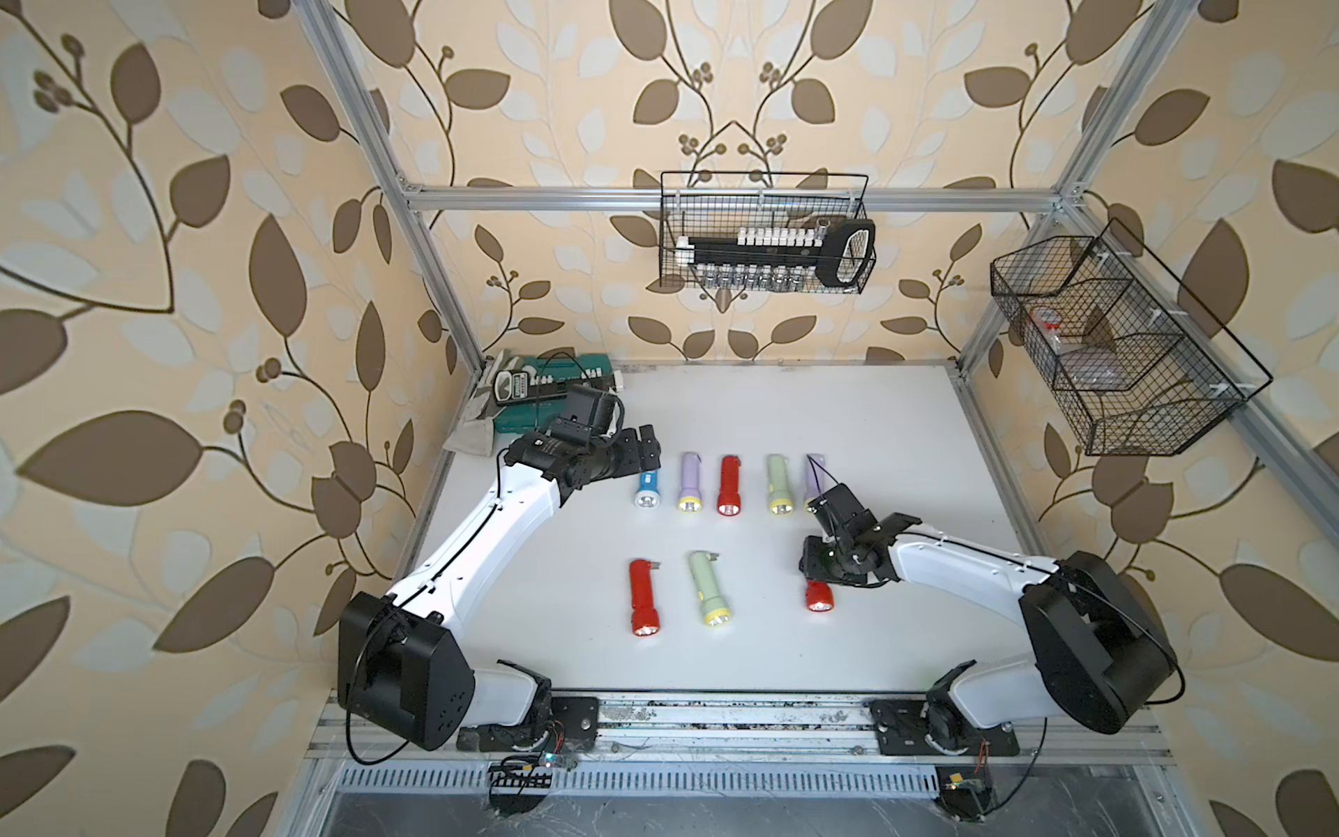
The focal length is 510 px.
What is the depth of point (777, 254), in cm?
85.5
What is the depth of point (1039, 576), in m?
0.481
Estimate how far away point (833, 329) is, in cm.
119.1
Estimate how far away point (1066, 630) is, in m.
0.439
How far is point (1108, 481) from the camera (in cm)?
88.2
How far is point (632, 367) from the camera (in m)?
1.224
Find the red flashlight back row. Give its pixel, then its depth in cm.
(729, 503), 96.4 cm
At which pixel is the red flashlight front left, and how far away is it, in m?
(646, 619), 0.834 m
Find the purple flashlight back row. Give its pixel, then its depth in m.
(689, 501), 0.964 m
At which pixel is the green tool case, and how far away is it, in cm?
(515, 418), 106.8 cm
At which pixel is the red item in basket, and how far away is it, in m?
(1049, 321), 0.816 m
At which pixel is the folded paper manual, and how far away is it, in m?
(475, 436), 1.093 m
